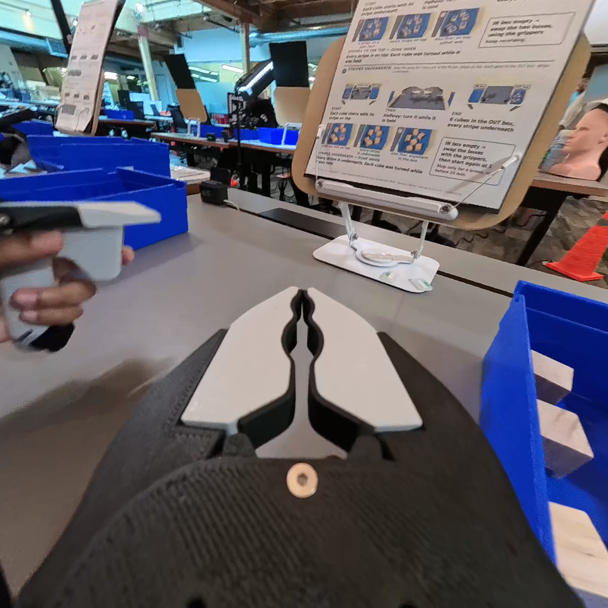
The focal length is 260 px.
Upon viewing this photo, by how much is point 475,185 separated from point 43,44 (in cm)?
799.7

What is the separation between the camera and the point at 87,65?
0.906 meters

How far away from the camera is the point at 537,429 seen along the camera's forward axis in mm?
131

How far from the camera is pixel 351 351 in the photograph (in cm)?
8.8

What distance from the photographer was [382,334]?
0.315 feet

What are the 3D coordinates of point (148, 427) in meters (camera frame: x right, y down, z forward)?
(-0.038, 0.031, 0.063)

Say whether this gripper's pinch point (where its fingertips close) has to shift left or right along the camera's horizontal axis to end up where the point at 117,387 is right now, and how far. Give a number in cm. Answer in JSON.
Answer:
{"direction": "left", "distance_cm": 17.6}

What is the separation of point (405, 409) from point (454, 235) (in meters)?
3.407

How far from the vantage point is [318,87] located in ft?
1.368

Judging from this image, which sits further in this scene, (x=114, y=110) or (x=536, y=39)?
(x=114, y=110)

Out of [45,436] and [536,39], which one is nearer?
[45,436]

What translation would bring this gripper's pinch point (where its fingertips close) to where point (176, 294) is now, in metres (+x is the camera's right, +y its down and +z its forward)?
(-0.187, -0.008, 0.229)

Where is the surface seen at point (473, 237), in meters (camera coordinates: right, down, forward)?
(1.924, -0.758, 2.899)

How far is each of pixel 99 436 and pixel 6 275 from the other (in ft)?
0.459

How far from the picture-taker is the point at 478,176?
324mm

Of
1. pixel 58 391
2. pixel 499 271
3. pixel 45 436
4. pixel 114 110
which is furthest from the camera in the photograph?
pixel 114 110

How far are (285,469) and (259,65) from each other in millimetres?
2560

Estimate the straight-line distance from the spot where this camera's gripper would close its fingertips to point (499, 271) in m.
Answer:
0.553

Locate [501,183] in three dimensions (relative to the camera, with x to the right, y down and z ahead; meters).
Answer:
(0.244, -0.148, 0.315)

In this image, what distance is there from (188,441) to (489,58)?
49.0 cm

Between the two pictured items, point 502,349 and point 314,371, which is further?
point 502,349

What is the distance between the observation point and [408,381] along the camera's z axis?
7.7 centimetres

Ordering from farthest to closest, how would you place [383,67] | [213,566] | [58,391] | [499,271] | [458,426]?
[499,271]
[383,67]
[58,391]
[458,426]
[213,566]

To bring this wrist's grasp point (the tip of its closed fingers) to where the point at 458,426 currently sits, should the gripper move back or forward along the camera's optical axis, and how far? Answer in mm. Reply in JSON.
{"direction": "back", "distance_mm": 80}

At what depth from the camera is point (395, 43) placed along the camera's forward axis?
36.1 cm

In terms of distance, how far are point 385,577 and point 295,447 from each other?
0.189 metres

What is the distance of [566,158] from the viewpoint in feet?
4.557
